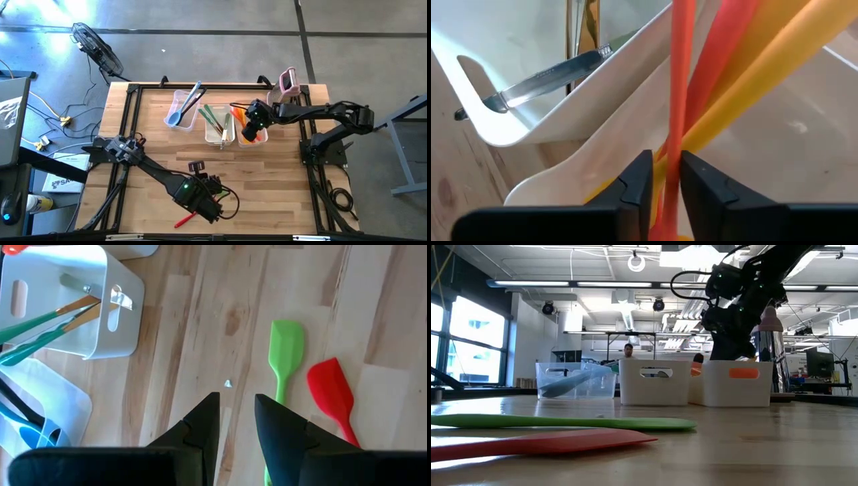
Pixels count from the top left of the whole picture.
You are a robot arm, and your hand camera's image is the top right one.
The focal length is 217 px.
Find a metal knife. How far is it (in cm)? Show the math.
Location: (544, 76)
Opposite edges: (559, 63), (568, 83)
Apparent span = √((568 − 559)² + (83 − 63)²) = 22 px
True span ≈ 1.7 cm
Distance from the camera = focal length × true span ÷ apparent span = 217 × 1.7 ÷ 22 = 16.8 cm
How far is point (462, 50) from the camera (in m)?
0.166
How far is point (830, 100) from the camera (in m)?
0.154
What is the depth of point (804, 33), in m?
0.089
